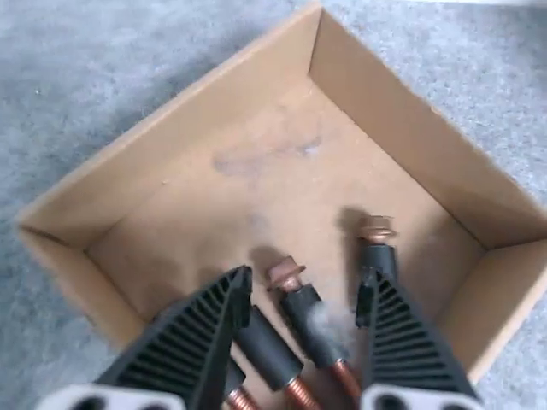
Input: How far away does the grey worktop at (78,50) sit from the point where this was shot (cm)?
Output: 21.4 centimeters
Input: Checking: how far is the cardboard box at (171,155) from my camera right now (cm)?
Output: 17.8 centimeters
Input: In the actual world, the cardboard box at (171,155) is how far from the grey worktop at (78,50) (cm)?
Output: 9.5 centimeters
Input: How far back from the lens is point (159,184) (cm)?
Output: 19.1 centimeters
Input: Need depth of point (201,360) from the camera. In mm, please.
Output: 91 millimeters
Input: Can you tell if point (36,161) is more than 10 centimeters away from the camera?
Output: yes
